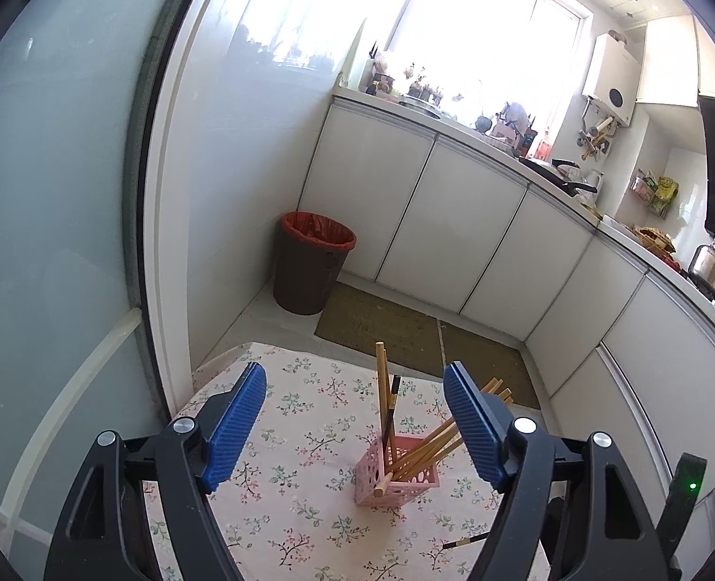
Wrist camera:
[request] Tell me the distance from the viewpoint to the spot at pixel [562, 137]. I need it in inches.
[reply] Roughly 47.2 in.
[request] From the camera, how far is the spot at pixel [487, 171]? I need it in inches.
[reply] Roughly 36.4 in.
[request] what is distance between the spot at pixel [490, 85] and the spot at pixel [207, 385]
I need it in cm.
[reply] Roughly 183.9 cm.
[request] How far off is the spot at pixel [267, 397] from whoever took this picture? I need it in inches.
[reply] Roughly 16.5 in.
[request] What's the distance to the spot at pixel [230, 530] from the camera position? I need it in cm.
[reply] Roughly 23.1 cm.
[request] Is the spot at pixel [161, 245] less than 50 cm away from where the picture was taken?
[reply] Yes.
